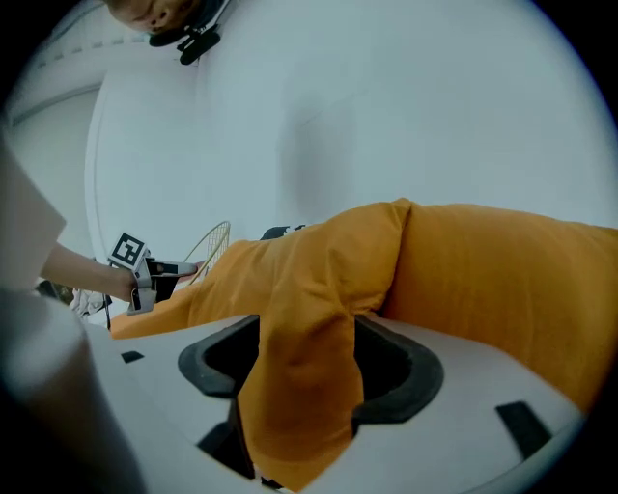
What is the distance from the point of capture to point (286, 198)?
46.5 centimetres

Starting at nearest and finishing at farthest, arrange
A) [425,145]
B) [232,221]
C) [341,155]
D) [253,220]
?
[425,145]
[341,155]
[253,220]
[232,221]

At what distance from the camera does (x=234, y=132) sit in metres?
0.584

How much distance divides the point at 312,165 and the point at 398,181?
223 mm

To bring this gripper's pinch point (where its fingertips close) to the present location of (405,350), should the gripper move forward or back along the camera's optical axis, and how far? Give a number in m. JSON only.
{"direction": "back", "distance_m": 0.064}

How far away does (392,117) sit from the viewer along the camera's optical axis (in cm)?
20.4

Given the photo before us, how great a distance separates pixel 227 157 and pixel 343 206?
2.384 feet

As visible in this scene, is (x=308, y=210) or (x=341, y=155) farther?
(x=308, y=210)

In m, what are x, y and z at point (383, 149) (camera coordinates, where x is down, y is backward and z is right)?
(-0.184, -0.240, 0.151)

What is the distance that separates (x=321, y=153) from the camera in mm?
339

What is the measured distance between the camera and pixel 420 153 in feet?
0.651

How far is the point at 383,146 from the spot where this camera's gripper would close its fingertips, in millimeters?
318

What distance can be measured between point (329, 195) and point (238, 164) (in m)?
0.540

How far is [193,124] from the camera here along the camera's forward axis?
0.793 m

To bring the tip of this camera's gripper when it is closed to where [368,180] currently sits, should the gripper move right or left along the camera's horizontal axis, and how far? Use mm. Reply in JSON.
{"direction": "right", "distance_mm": 137}

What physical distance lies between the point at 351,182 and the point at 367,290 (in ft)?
0.931

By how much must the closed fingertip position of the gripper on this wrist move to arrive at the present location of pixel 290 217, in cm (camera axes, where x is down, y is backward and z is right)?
(-13.4, -36.8, -4.9)

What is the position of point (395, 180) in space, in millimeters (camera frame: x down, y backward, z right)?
(-119, -246, 171)

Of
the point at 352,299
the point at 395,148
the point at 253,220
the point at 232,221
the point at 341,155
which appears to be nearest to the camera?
the point at 352,299

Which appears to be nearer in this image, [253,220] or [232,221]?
[253,220]

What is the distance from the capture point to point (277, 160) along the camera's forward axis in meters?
0.449

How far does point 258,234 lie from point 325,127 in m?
0.489

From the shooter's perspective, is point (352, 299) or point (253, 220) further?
point (253, 220)

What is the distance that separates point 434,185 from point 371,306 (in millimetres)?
258

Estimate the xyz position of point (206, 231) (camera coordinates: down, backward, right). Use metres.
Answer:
(-0.083, -0.966, -0.758)

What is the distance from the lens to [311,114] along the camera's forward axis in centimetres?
31.5

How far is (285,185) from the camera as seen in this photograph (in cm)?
45.3
